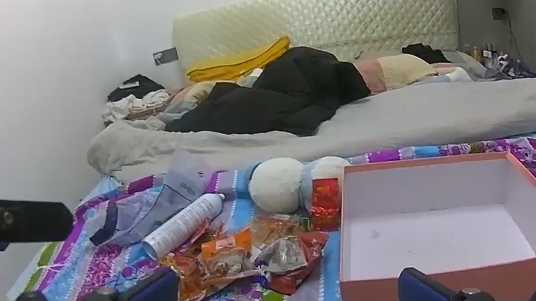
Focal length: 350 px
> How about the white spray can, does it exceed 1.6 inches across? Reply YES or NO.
YES
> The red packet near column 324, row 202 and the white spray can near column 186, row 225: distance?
11.5 inches
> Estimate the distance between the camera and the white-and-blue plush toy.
27.5 inches
